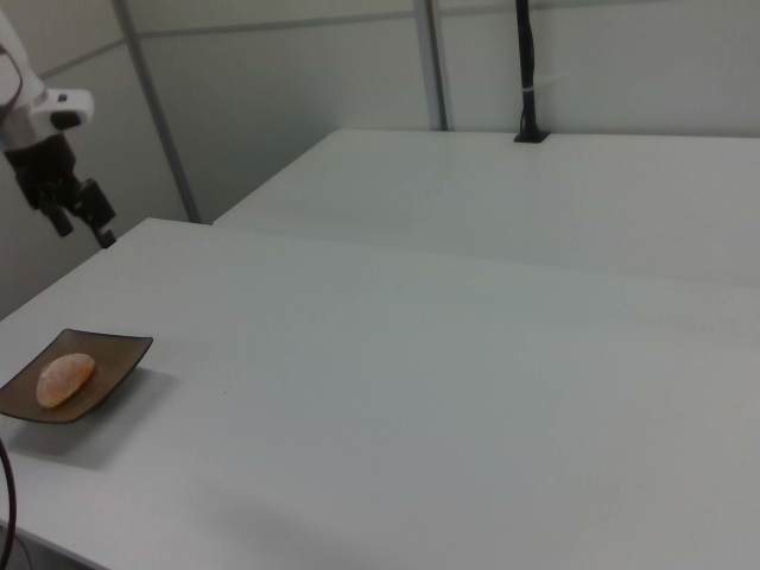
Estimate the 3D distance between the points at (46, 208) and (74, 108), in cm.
17.8
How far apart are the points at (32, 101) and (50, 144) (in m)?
0.058
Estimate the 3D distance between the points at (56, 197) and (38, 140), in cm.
8.1
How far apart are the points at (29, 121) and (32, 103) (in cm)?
2.1
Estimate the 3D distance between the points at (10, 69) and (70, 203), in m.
0.201
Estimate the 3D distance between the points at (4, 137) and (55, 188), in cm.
9.7
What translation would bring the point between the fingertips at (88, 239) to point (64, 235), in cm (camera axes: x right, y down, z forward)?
-4.1, -0.6, 1.7
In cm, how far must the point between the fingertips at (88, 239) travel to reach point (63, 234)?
4.5
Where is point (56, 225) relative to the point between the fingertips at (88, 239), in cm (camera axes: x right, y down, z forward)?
-4.6, -2.0, 0.2
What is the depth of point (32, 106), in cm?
85.6
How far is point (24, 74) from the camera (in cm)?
84.6
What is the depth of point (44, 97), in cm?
87.3
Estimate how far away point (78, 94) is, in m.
0.897
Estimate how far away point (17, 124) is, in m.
0.853
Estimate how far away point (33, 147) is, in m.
0.901
